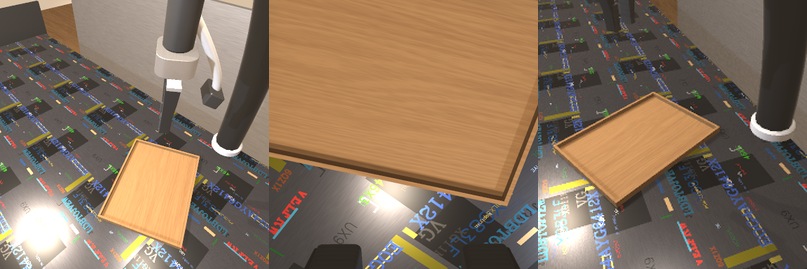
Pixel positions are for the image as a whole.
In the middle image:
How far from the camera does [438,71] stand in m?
0.298

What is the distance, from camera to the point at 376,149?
1.078 ft

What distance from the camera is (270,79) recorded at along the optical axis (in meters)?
0.306

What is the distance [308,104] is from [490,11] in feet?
0.617

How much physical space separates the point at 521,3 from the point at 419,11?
0.287ft

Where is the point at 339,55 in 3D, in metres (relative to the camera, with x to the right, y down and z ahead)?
(-0.059, -0.073, 0.296)

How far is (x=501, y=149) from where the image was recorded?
32.4 cm

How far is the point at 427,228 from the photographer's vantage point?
1.198 feet

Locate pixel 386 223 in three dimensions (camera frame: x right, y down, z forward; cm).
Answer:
(-1.9, 10.1, 36.4)

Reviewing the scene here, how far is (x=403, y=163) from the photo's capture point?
1.093ft

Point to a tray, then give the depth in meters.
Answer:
[409,87], 0.304 meters

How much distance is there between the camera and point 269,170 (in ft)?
1.130

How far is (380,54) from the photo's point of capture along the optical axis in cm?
29.4

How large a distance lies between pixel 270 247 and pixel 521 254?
11.59 inches
